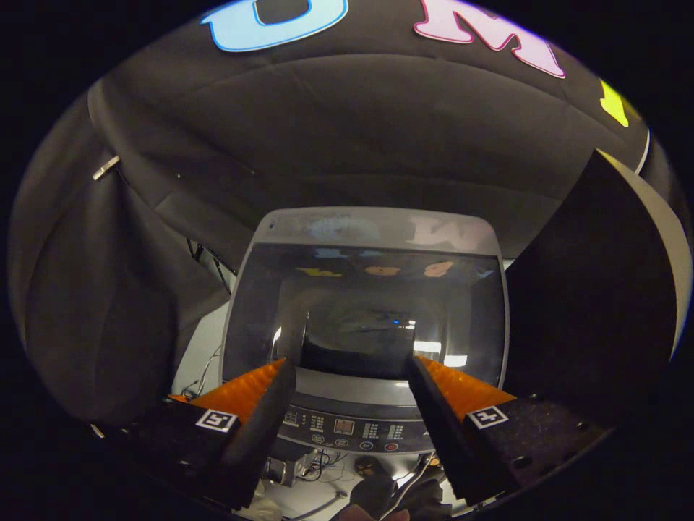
more distant of the pale floor at x=202, y=354 / the surface at x=319, y=99	The pale floor at x=202, y=354.
the square black-and-white marker tag at x=216, y=420 distance from viewpoint	2.3 inches.
distance camera to the surface at x=151, y=232	26.9 inches.
closer to camera (the surface at x=398, y=166 vs the surface at x=373, y=106)	The surface at x=373, y=106.
the surface at x=207, y=229 observed depth	33.5 inches.
the surface at x=371, y=124 depth	17.0 inches.
